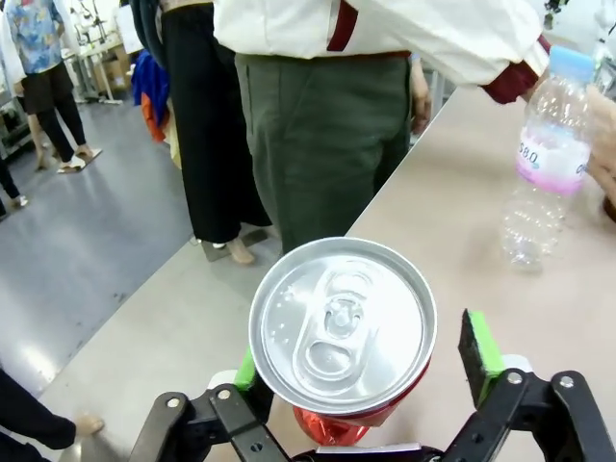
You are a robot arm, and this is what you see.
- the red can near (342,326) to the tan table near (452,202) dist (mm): 260
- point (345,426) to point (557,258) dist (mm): 233
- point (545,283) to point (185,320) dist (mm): 1134
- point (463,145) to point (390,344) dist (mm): 368
